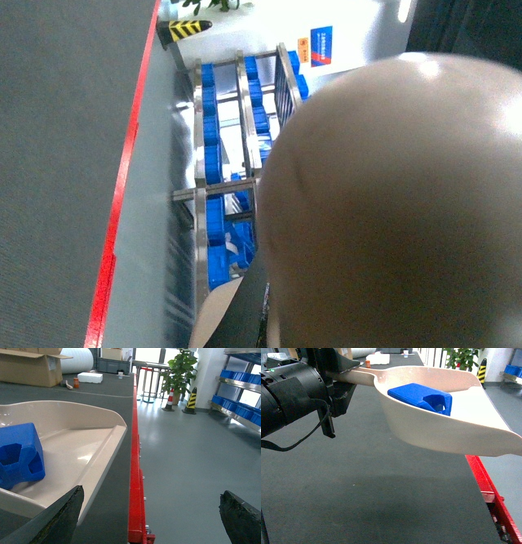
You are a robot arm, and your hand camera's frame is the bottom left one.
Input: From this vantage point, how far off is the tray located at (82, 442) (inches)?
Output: ~11.7in
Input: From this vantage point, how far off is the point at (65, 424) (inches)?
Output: ~12.7in
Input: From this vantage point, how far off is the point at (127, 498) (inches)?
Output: ~16.8in
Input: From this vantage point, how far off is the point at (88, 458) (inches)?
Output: ~10.3in
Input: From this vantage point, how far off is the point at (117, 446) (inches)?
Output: ~11.1in
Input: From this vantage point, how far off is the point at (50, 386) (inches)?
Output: ~56.0in
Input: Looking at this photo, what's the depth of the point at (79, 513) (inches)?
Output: ~3.7in
